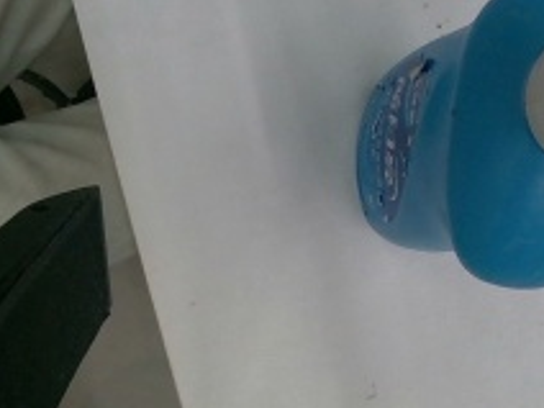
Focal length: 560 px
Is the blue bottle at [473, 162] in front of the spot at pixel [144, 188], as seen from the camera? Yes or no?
yes
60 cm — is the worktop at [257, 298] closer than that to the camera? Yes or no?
yes
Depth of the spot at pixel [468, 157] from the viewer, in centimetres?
14 cm
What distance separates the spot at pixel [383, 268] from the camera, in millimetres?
304 mm
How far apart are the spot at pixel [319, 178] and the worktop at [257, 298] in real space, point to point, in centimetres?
7 cm
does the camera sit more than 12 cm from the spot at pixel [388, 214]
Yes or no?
yes
